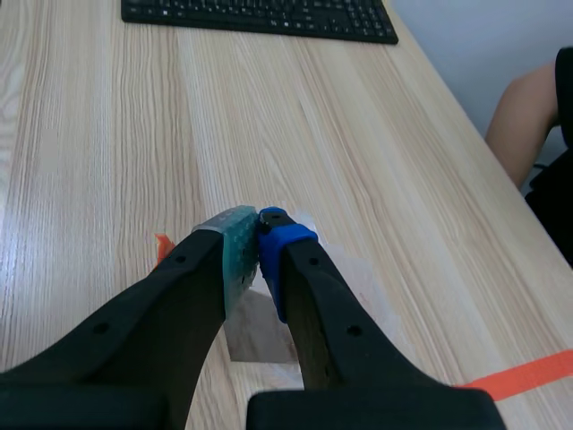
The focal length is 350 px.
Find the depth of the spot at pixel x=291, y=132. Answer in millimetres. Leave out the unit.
418

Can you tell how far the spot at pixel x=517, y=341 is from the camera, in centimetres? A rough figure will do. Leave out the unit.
33

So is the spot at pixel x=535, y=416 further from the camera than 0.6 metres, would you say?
no

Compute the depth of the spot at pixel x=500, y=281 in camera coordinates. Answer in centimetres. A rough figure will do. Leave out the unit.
37

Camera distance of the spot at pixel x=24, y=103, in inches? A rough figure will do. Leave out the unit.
14

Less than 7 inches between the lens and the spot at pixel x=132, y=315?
yes

